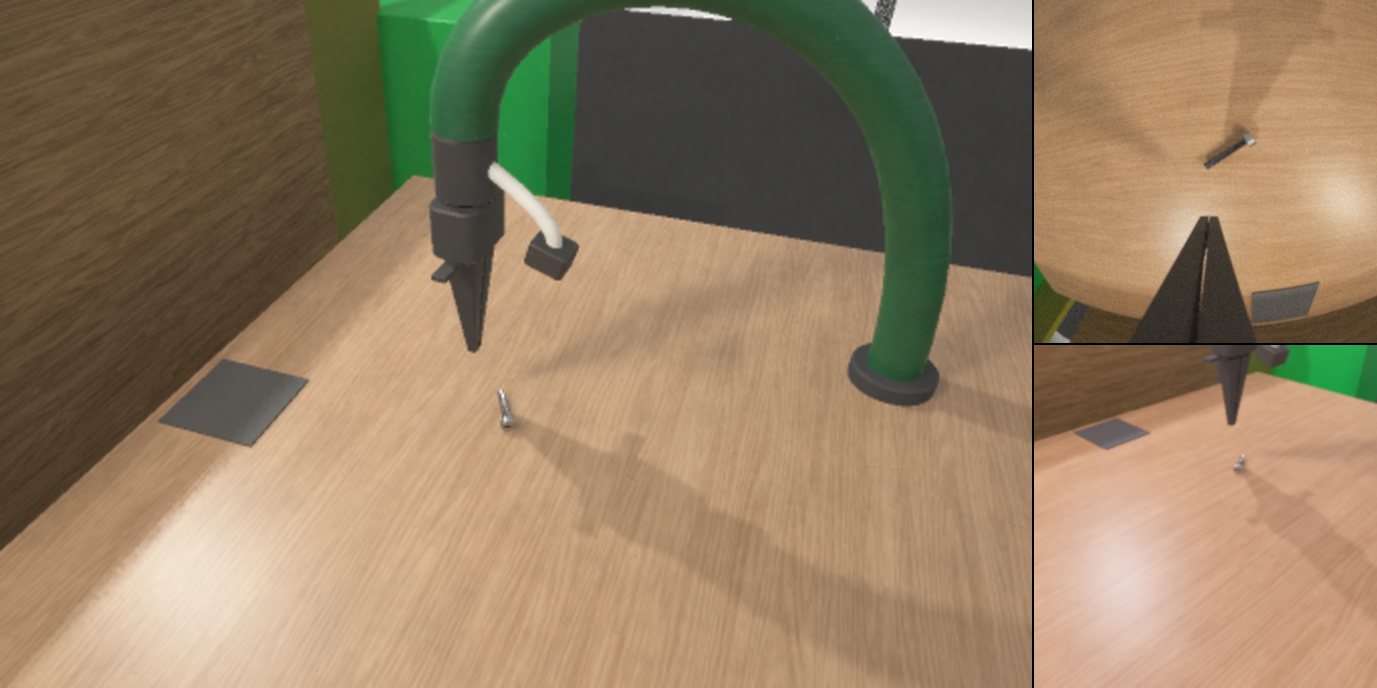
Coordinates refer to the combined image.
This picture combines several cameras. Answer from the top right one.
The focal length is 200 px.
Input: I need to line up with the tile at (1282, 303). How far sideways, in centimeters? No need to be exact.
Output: 11 centimeters right
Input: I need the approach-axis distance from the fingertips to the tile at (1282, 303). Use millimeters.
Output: approximately 56 millimeters
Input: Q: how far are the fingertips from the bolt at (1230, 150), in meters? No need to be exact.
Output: approximately 0.07 meters
